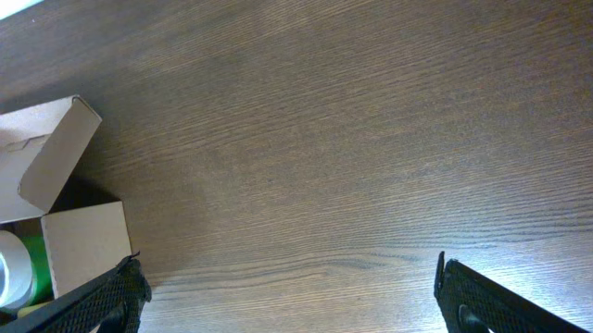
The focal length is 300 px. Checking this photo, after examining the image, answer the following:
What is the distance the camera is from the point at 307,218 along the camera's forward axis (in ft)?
1.106

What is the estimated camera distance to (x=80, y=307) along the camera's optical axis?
0.217 feet

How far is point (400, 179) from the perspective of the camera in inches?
12.41

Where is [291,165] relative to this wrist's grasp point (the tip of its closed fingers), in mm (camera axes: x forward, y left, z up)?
(244, 2, 35)

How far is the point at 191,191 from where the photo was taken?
365 mm

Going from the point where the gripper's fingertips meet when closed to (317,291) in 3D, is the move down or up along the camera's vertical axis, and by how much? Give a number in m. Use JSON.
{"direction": "down", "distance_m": 0.108}

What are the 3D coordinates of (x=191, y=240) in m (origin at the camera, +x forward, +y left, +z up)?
(0.368, 0.126, -0.092)

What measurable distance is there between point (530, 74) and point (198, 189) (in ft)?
1.216

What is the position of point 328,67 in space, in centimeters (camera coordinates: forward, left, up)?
(32.6, -3.8, 10.7)

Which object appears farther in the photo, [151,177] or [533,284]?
[151,177]

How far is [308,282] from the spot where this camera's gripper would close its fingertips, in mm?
264

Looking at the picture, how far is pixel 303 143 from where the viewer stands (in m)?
0.335

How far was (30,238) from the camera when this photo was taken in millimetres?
360

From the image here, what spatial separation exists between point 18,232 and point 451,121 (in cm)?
51.1

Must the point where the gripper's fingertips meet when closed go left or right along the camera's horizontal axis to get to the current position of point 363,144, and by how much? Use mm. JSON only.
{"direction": "right", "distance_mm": 75}

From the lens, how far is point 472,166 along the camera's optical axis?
0.301 m

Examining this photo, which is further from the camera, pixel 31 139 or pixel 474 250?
pixel 31 139

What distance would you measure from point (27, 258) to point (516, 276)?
537 mm

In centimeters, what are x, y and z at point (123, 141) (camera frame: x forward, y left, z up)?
(38.3, 21.8, 3.1)

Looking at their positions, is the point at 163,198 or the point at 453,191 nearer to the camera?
the point at 453,191

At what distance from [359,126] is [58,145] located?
12.50 inches

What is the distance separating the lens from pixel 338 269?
33.2cm

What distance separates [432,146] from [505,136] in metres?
0.069

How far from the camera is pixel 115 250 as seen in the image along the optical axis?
1.151 feet

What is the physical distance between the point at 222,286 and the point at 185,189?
126 mm
